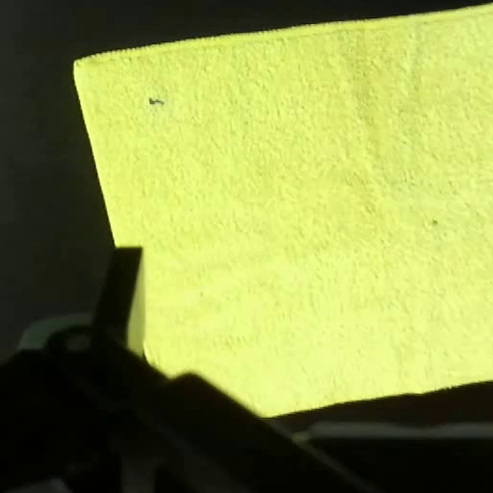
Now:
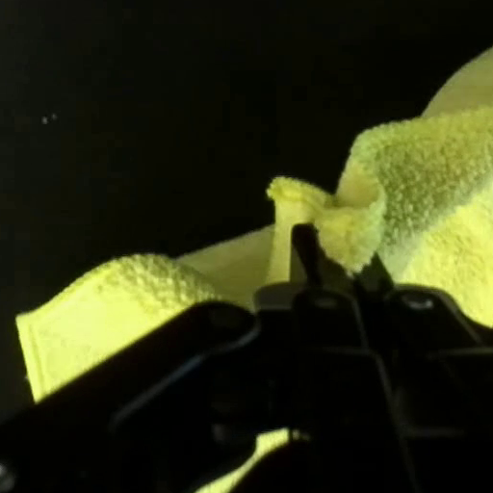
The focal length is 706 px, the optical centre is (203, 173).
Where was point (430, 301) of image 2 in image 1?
on the gripper
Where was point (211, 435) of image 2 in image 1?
on the gripper
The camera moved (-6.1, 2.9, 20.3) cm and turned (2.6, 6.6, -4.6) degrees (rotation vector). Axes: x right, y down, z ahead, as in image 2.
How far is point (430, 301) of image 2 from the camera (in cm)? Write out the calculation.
Match in image 1: it moves with the camera, so can't triangulate
Estimated depth ≈ 12.8 cm
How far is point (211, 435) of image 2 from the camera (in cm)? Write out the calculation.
Match in image 1: it moves with the camera, so can't triangulate
Estimated depth ≈ 12.3 cm
